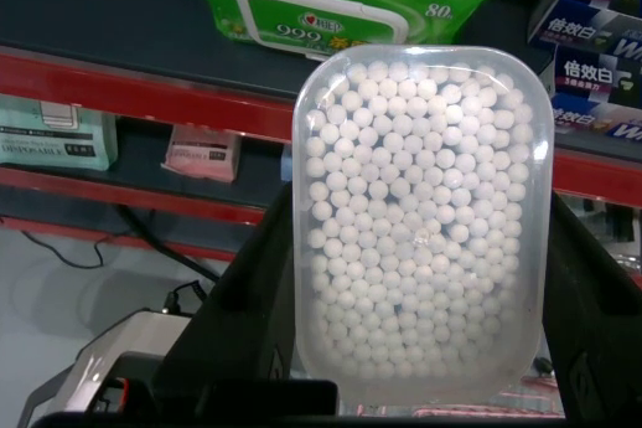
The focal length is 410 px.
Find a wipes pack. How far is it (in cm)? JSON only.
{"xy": [311, 17], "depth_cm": 27.7}
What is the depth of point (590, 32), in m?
0.344
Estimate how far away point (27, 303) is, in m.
1.230
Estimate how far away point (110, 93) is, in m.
0.337
